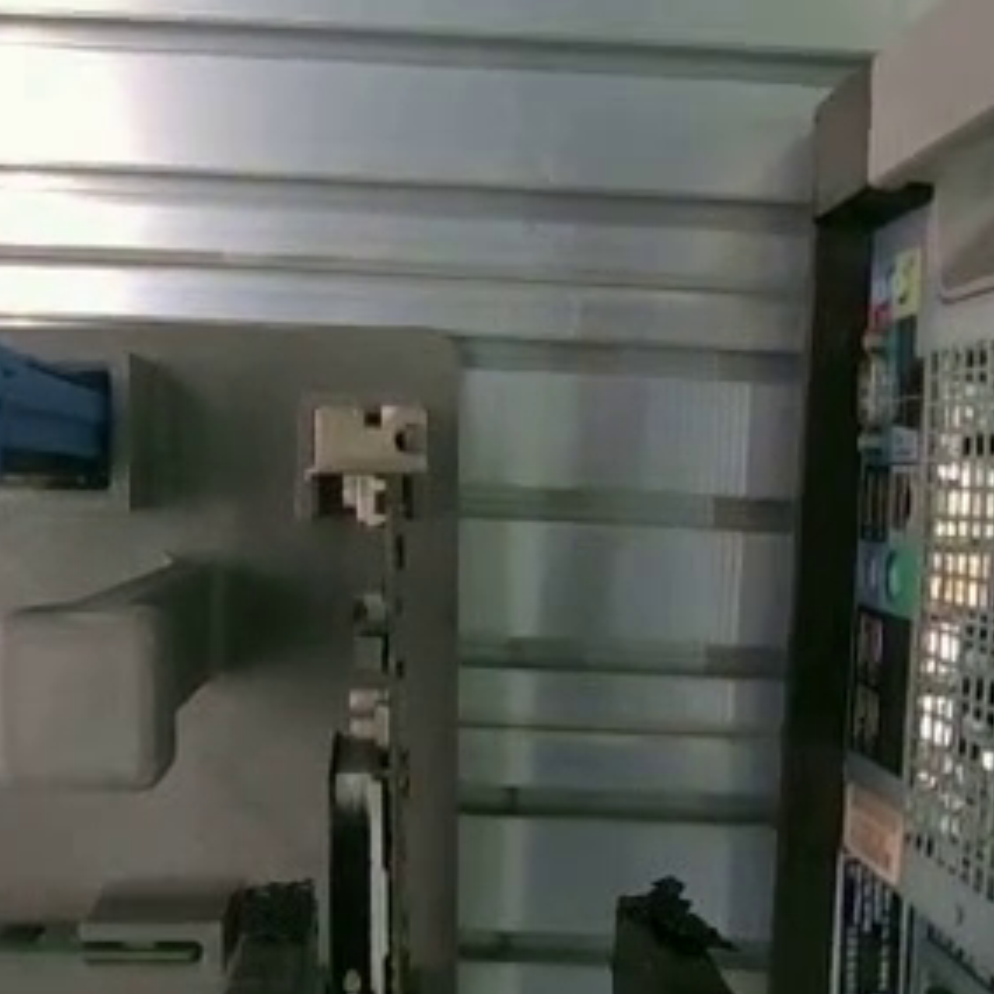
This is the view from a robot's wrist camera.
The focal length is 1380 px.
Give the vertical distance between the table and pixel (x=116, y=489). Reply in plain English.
Pixel (x=116, y=489) is 4.5 centimetres above the table.

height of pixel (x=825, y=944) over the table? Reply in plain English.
Relative to the table, the height of pixel (x=825, y=944) is 1.5 centimetres.

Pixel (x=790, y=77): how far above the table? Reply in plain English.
Measured up from the table, pixel (x=790, y=77) is at 0.0 centimetres.

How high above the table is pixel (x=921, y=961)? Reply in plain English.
Relative to the table, the height of pixel (x=921, y=961) is 2.2 centimetres.

